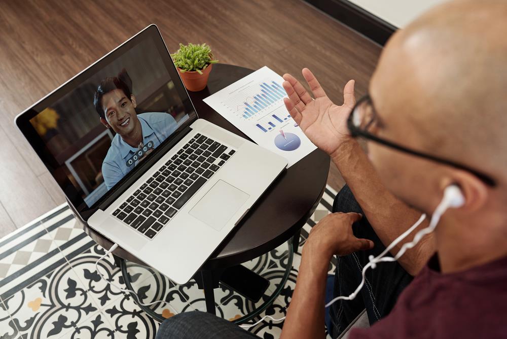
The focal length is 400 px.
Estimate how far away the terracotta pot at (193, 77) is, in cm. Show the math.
Opposite edges: (177, 69), (211, 69)
True size ≈ 11.8 cm
Size in the image = 211 - 177 = 34 px
Depth = focal length * true size / size in the image = 400 * 11.8 / 34 = 138.8 cm
